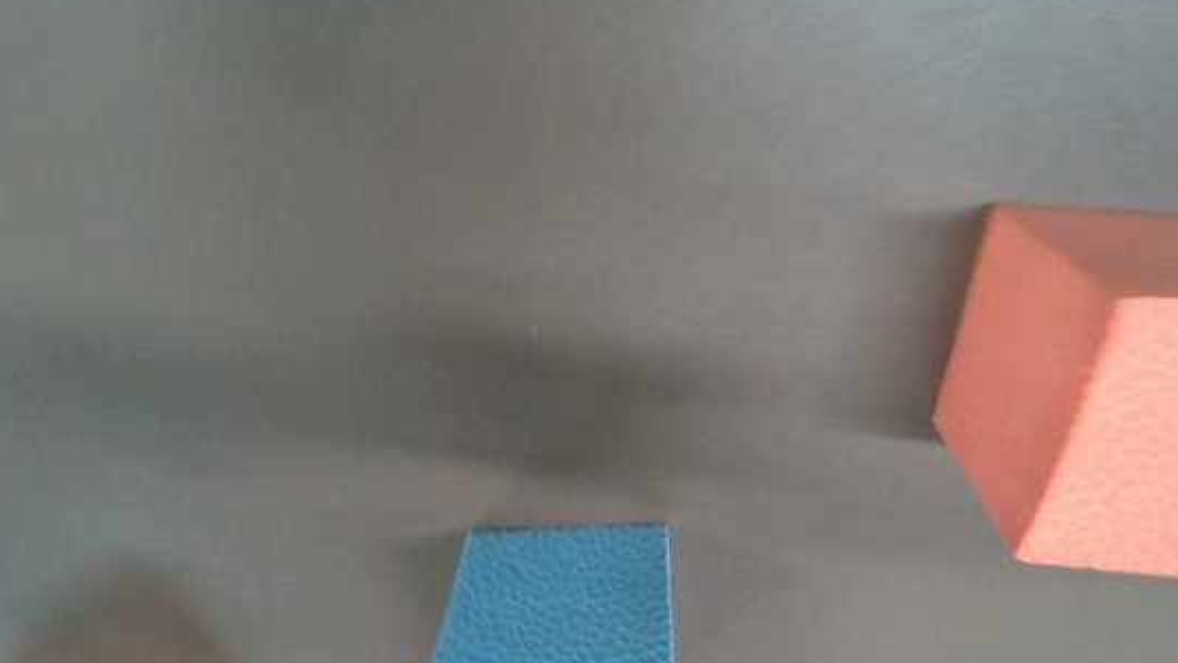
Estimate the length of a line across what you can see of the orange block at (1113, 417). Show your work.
Physical size: about 7.9 cm
Edge pixels: (1103, 569), (1128, 215)
Apparent size = sqrt((1128 - 1103)^2 + (569 - 215)^2) = 355 px
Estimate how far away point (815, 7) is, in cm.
18.2
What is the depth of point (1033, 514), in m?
0.172
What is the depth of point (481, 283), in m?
0.219
